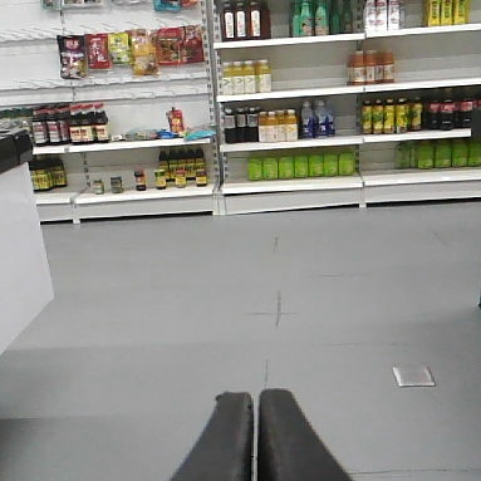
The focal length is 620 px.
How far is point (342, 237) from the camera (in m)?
3.377
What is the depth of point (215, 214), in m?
3.983
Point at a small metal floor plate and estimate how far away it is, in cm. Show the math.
Location: (408, 376)
Opposite edges: (394, 376), (432, 376)
Size in the image = 432 - 394 = 38 px
Actual size ~ 11.7 cm
Distance = focal length * actual size / size in the image = 620 * 11.7 / 38 = 190.9 cm
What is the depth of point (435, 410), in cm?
179.9
